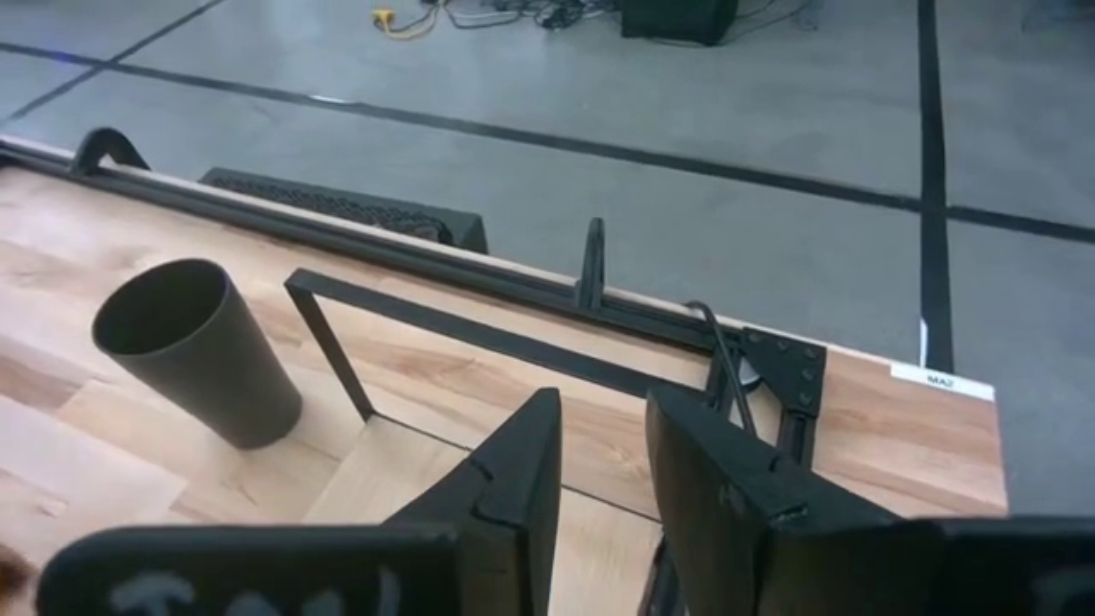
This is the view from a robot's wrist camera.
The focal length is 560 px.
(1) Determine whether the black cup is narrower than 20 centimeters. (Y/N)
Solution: Y
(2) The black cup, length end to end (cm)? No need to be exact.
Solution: 14
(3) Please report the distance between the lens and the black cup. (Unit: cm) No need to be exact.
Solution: 36
